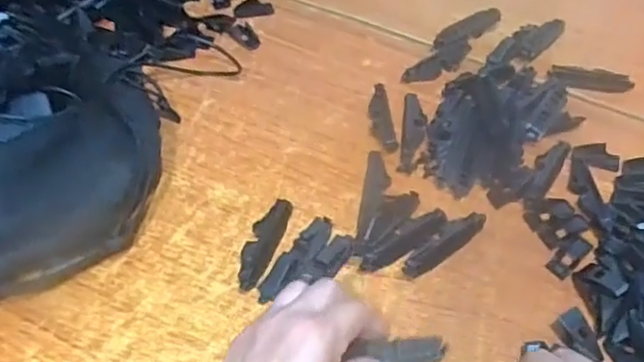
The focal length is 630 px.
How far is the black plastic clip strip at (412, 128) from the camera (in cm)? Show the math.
Endpoints: (416, 94), (409, 173)
True span ≈ 7.1 cm
Span in the image = √((416 - 409)² + (173 - 94)²) = 79 px
Distance = focal length · true span / span in the image = 630 · 7.1 / 79 = 56.6 cm
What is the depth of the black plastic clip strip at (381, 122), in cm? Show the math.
Endpoints: (374, 84), (390, 152)
True span ≈ 6.3 cm
Span in the image = √((390 - 374)² + (152 - 84)²) = 70 px
Distance = focal length · true span / span in the image = 630 · 6.3 / 70 = 56.7 cm
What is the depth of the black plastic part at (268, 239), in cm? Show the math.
Endpoints: (283, 199), (239, 288)
True span ≈ 7.6 cm
Span in the image = √((283 - 239)² + (288 - 199)²) = 99 px
Distance = focal length · true span / span in the image = 630 · 7.6 / 99 = 48.4 cm
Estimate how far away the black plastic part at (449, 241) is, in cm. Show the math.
Endpoints: (406, 276), (480, 213)
True span ≈ 7.5 cm
Span in the image = √((480 - 406)² + (276 - 213)²) = 97 px
Distance = focal length · true span / span in the image = 630 · 7.5 / 97 = 48.7 cm
